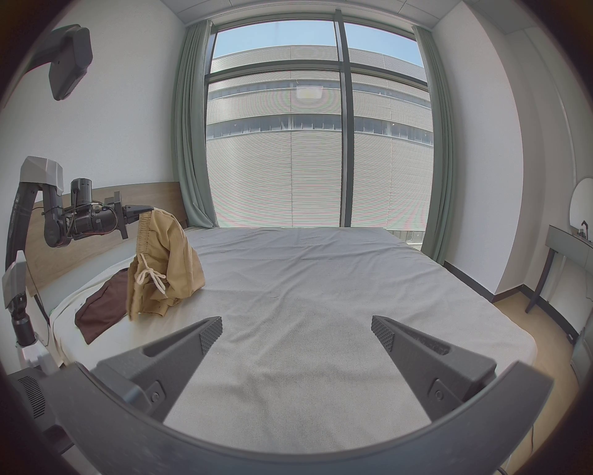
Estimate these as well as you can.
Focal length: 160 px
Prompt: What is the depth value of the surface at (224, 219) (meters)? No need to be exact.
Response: 1.56 m from the camera.

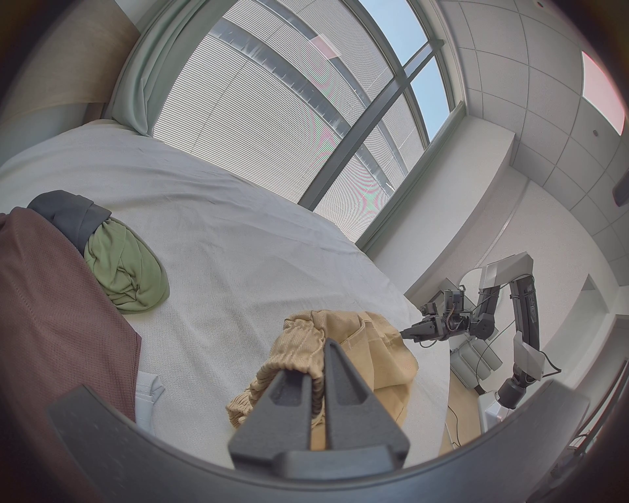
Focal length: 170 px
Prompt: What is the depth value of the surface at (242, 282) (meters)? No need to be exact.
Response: 0.30 m from the camera.

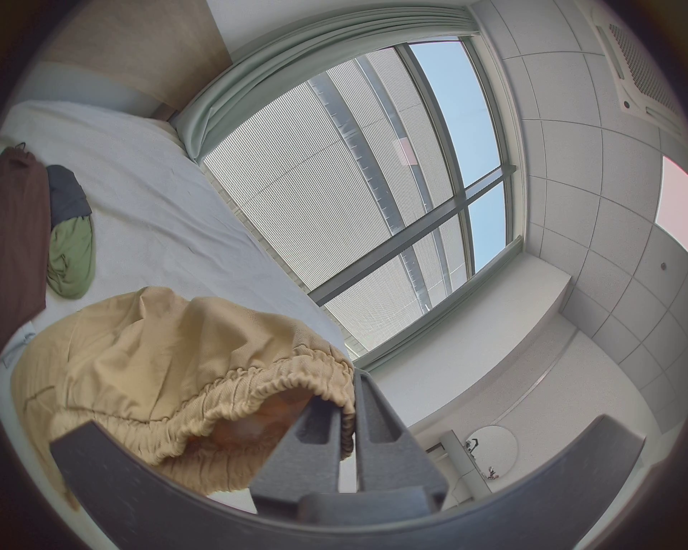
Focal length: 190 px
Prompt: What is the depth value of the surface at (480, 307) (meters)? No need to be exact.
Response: 1.84 m from the camera.

